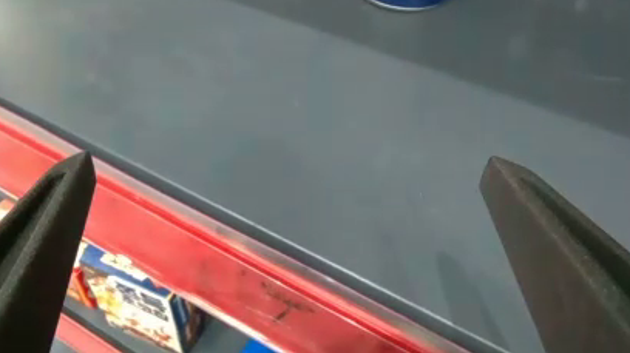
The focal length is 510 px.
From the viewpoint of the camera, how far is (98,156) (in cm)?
22.1

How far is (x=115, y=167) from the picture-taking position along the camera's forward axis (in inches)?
8.50

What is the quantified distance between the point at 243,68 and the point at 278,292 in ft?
0.39

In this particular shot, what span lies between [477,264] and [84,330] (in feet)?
1.40

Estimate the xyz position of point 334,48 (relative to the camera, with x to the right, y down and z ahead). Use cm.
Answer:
(0.9, -6.7, 26.8)

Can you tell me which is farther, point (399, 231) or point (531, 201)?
point (399, 231)

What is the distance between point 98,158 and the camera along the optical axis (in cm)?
22.1

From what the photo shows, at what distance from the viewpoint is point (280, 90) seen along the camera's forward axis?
248mm

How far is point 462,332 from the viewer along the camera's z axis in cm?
18.2

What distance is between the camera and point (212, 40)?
0.874ft

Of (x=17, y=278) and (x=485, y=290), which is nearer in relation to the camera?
(x=17, y=278)

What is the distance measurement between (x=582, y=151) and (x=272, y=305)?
5.96 inches

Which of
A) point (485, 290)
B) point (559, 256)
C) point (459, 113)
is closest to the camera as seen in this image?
point (559, 256)

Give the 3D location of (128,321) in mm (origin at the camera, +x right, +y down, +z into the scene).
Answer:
(-172, 134, 446)

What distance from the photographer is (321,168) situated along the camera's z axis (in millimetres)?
221

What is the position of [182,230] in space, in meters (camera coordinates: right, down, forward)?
(-0.056, 0.023, 0.206)

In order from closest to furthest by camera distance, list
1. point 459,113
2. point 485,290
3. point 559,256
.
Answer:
1. point 559,256
2. point 485,290
3. point 459,113

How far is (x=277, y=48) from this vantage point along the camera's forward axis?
0.27m

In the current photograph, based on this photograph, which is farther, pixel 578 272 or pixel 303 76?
pixel 303 76

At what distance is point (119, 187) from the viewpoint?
0.694 ft

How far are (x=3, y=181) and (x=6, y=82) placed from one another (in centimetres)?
5.0

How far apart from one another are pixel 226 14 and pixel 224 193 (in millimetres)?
122
